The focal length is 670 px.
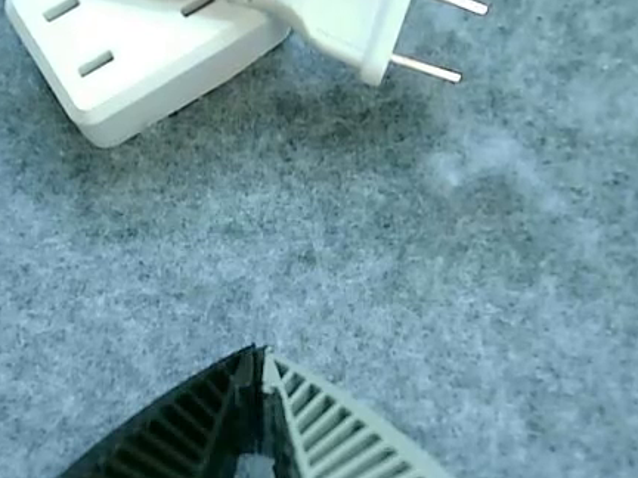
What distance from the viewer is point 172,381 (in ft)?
0.418

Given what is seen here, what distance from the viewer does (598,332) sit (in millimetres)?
132

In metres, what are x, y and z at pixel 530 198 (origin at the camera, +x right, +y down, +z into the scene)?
(0.042, -0.008, 0.135)

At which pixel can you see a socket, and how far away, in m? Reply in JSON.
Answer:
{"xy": [132, 46], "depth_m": 0.124}

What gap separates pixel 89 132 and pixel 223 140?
0.026 m

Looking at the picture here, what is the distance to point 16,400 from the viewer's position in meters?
0.126

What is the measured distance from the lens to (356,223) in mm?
134

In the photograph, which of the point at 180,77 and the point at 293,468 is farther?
the point at 180,77

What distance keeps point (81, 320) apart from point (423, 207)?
7.1 cm

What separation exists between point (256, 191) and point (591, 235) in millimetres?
67

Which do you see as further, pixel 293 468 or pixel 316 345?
pixel 316 345

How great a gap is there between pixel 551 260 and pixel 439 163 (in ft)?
0.095

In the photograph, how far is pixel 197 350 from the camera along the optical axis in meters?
0.129

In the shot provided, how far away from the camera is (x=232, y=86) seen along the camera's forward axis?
0.451 feet

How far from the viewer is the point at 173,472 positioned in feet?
0.297

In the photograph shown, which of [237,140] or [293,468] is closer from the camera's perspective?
[293,468]

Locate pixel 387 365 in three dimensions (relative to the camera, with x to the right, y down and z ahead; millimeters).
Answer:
(13, 25, 130)

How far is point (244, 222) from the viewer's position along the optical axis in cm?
13.4
